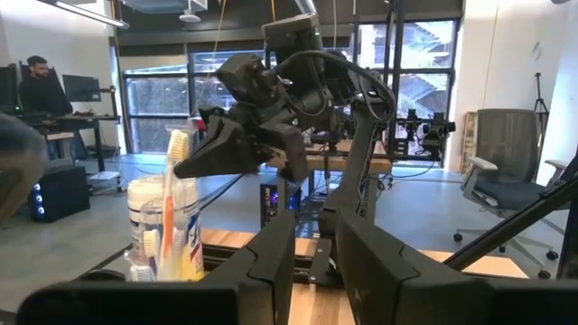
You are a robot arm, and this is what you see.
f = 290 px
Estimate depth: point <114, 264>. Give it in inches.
It's 82.6 inches away.

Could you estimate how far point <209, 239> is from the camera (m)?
The camera is 0.723 meters from point <209, 239>.

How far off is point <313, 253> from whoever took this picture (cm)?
I'd estimate 65.7 centimeters.

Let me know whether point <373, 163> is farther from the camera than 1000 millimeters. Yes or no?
Yes.

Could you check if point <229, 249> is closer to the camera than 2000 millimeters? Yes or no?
Yes.

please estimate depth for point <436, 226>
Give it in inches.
It's 105.0 inches away.

